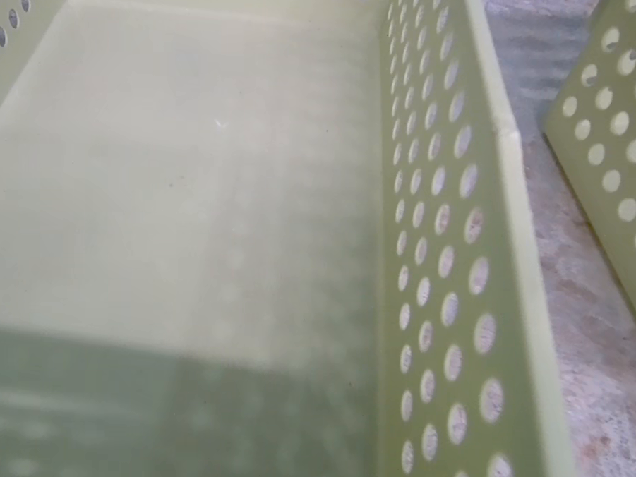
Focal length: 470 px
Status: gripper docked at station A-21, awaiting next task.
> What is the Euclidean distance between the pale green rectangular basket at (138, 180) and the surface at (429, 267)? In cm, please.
13.5
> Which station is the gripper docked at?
The gripper is docked at station A-21.
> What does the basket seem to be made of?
Plastic or painted metal
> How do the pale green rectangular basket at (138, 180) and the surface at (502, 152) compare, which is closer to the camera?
surface at (502, 152)
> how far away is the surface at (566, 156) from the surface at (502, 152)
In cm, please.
14.1
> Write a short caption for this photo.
An empty pale green basket with perforated sides sits beside another one.
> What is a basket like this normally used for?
It is normally used for storing and organizing small items.
